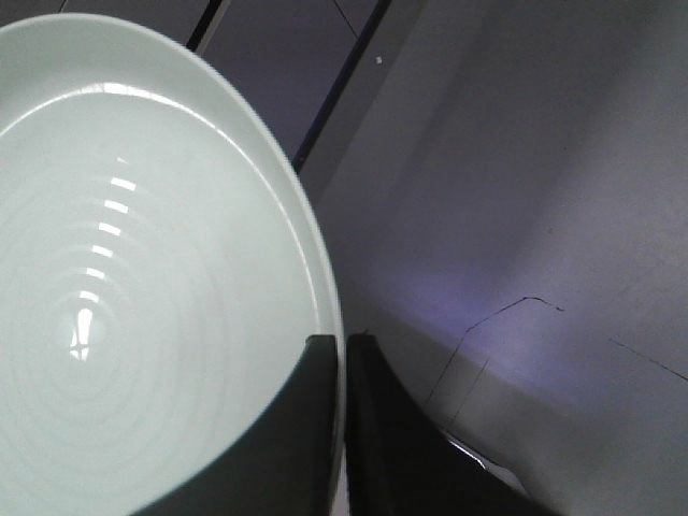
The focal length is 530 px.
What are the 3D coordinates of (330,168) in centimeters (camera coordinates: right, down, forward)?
(-3.1, -17.6, 128.2)

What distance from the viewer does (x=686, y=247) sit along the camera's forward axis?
974mm

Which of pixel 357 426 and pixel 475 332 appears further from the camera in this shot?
pixel 475 332

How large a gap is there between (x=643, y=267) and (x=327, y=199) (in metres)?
0.669

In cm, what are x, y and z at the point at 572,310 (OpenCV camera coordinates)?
(44.3, 13.4, 103.5)

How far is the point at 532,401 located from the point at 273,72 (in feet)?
2.558

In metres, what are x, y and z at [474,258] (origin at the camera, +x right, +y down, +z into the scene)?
(0.278, 0.037, 1.126)

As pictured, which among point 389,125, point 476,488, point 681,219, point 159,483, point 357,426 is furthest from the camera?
point 389,125

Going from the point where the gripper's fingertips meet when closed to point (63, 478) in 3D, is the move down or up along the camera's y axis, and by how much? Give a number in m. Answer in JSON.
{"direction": "down", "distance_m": 0.040}

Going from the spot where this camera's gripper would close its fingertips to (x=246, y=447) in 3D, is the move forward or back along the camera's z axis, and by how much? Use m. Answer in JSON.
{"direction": "back", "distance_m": 0.047}

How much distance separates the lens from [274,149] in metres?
0.142

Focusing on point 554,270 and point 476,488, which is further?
point 554,270

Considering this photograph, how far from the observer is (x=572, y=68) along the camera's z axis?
114.0cm

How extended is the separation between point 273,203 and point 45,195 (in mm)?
76

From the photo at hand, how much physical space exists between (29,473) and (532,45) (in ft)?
4.100

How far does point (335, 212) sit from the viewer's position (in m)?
1.252

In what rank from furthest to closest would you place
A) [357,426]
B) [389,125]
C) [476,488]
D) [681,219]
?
[389,125] > [681,219] > [357,426] > [476,488]

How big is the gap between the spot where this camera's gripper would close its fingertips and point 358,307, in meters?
1.056

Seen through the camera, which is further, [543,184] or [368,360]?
[543,184]

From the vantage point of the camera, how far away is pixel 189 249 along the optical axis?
15.6cm

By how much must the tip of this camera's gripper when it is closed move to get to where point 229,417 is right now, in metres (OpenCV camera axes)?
(-0.032, 0.019, 0.028)

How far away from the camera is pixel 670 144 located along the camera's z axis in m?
1.024

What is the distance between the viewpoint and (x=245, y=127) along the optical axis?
0.147m

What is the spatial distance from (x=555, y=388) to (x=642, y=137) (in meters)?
0.521

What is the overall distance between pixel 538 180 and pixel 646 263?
26.0 cm

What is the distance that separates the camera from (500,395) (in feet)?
3.433

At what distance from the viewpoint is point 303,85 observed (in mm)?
1031
